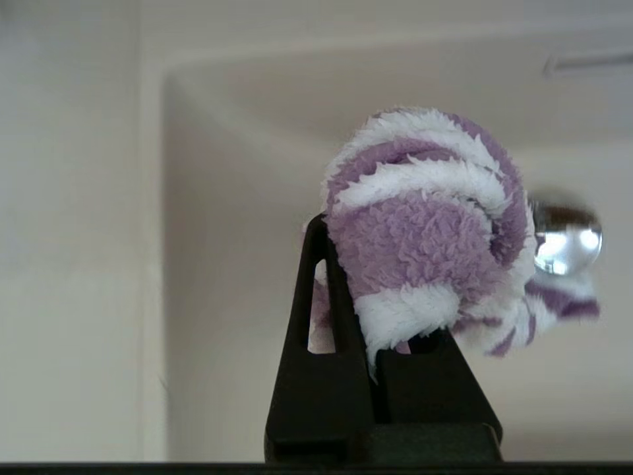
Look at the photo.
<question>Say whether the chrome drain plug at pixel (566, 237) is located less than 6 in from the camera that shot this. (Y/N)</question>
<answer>N</answer>
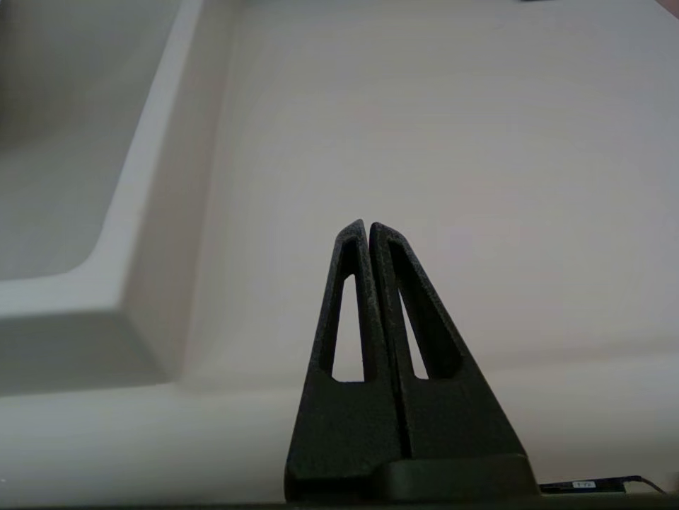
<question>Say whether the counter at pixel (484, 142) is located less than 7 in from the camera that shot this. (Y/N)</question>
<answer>N</answer>
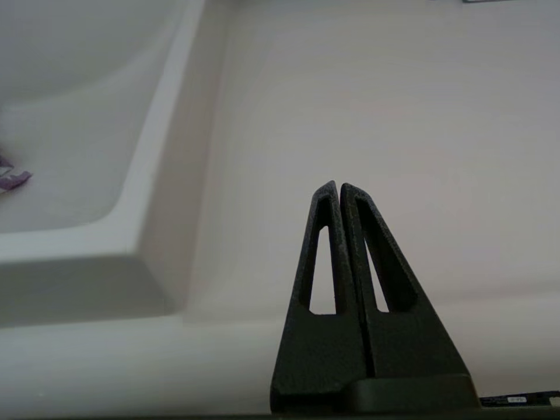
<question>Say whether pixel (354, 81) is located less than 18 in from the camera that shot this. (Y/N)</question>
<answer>Y</answer>
